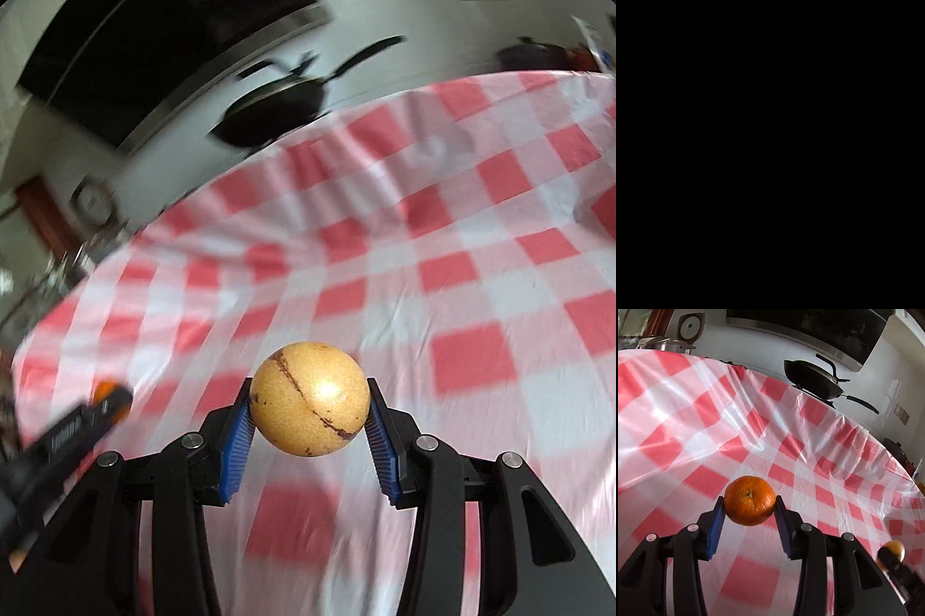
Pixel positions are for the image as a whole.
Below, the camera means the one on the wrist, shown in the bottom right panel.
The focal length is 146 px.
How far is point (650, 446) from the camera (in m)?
0.170
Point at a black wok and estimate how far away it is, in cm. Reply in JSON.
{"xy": [812, 377], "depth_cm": 46.2}
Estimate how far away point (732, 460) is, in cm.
28.6
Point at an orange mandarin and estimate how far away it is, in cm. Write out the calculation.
Pixel: (749, 500)
Endpoints: (724, 495), (774, 505)
Size in the image = √((774 - 724)² + (505 - 495)²) = 51 px
True size ≈ 3.8 cm
Distance from the camera = focal length · true size / size in the image = 146 · 3.8 / 51 = 10.9 cm
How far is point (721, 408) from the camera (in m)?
0.265
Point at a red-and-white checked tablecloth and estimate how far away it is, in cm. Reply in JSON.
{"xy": [668, 427], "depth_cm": 18.9}
